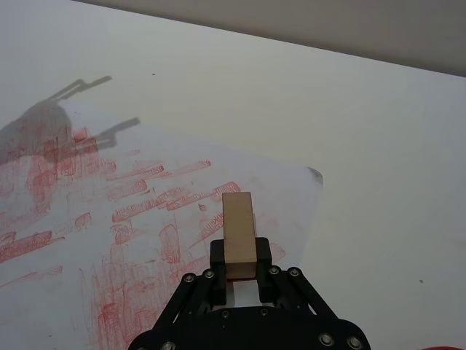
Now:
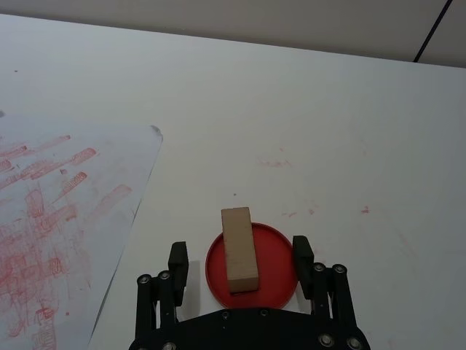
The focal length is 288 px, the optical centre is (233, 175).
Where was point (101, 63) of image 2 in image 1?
[246, 77]
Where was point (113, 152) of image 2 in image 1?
[262, 193]
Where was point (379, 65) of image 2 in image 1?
out of view
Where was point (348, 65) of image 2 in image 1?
out of view
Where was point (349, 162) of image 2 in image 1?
out of view
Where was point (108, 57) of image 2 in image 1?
[254, 70]
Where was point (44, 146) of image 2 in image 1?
[181, 170]
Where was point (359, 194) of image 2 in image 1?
out of view
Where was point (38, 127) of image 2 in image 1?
[177, 145]
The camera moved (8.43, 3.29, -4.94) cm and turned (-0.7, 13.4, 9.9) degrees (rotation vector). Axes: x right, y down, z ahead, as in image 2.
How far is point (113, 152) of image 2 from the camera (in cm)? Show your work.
Same point in image 1: (262, 193)
Lens distortion: small
Corrected for the turn = (262, 193) rotated by (0.7, -13.4, -9.9) degrees = (197, 190)
Disparity in x = 197 − 113 = 84 px
Pixels from centre = 197 − 233 = -36 px
Depth = (focal length × move right − pixels from centre × move ahead) / disparity = (288 × 8.43 − (-36) × (-4.94)) / 84 = (2427.84 − 177.84) / 84 = 2250 / 84 = 26.8 cm
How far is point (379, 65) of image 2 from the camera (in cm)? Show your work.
Same point in image 1: out of view, so can't triangulate
Depth by eye ≈ 31.5 cm
